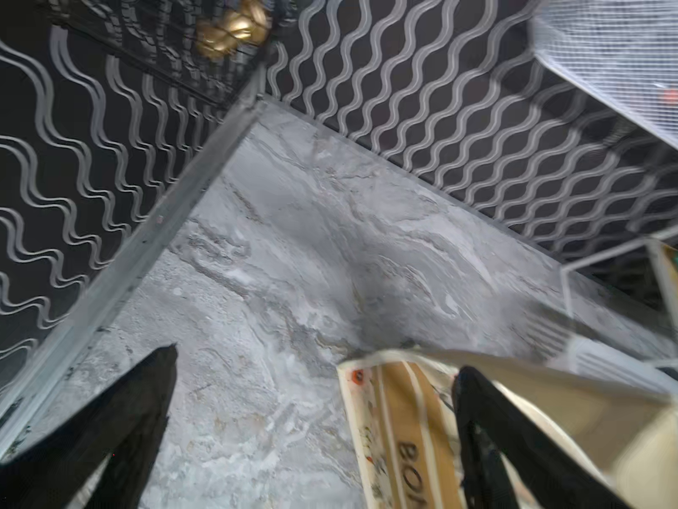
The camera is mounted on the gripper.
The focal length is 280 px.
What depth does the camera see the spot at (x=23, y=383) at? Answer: 29.6 centimeters.
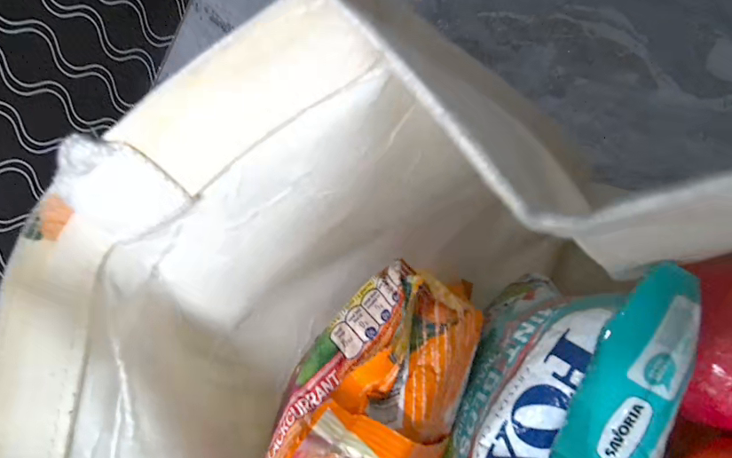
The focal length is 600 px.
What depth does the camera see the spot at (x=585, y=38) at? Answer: 41.1 centimeters.
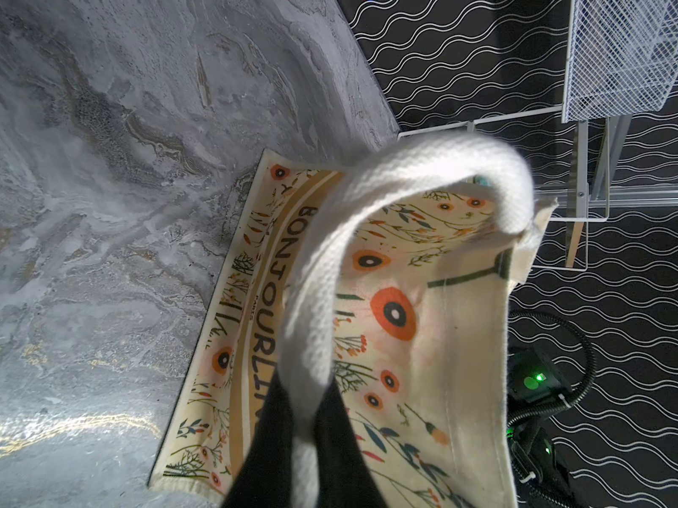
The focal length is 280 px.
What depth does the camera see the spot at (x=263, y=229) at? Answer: 36.0 centimeters.
